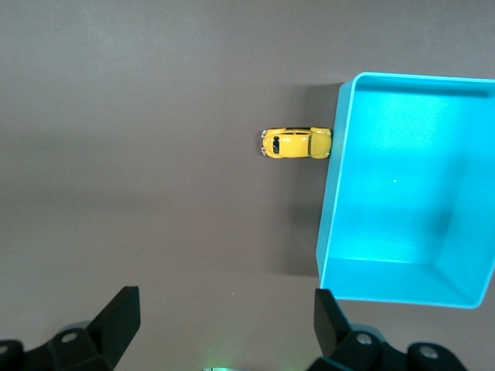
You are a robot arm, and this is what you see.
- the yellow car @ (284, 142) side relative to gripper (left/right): Right.
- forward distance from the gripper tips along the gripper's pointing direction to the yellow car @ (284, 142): 11.6 in.
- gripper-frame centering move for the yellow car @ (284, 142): Right by 2.6 in, up by 3.6 in.
